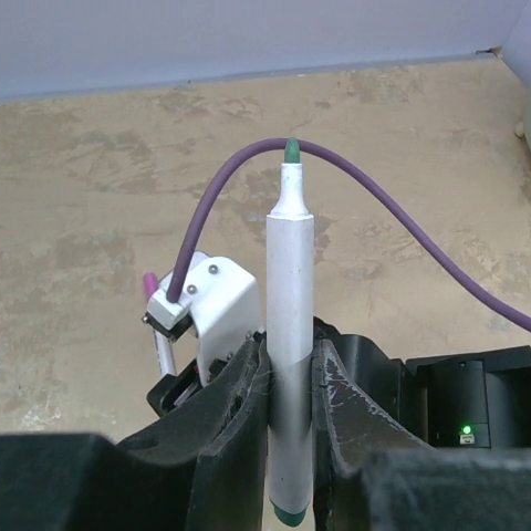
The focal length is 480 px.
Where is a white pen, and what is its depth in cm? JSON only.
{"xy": [291, 288], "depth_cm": 12.2}
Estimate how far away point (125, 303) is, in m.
0.459
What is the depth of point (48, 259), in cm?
46.6
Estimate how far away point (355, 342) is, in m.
0.212
